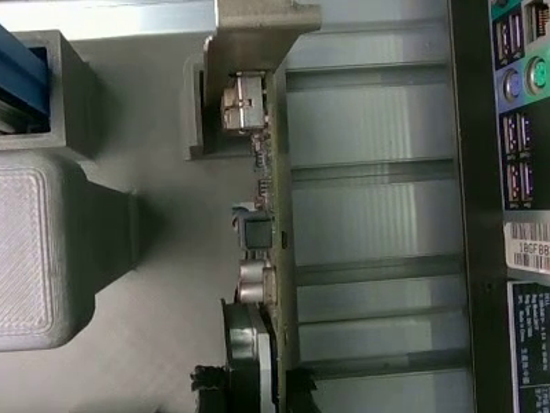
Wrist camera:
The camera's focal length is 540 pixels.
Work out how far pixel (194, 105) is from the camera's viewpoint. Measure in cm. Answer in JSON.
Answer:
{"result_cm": 17.6}
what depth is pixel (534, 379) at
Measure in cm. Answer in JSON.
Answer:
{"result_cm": 21.5}
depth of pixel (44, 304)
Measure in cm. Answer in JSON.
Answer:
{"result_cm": 7.2}
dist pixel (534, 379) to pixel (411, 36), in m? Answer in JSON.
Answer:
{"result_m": 0.144}
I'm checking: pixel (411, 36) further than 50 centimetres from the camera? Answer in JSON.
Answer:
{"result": false}
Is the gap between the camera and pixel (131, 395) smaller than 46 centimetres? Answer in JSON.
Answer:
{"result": true}
